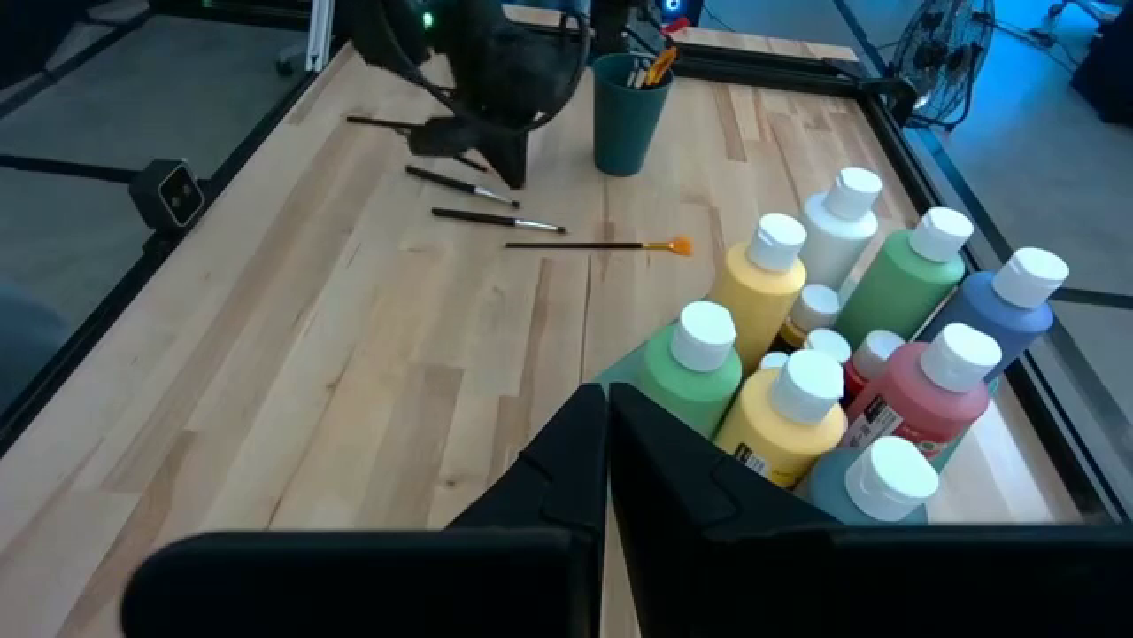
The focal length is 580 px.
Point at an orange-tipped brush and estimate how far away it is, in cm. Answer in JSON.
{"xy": [678, 245], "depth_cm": 55.7}
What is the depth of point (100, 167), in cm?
185.8
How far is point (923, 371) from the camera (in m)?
0.285
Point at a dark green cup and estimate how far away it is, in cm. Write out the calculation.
Pixel: (627, 107)
Edge pixels: (631, 53), (634, 172)
Span in pixels = sqrt((634 - 631)**2 + (172 - 53)**2) = 119 px
Real span ~ 11.9 cm
Depth = focal length * real span / span in pixels = 580 * 11.9 / 119 = 58.0 cm
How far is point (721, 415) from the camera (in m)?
0.290
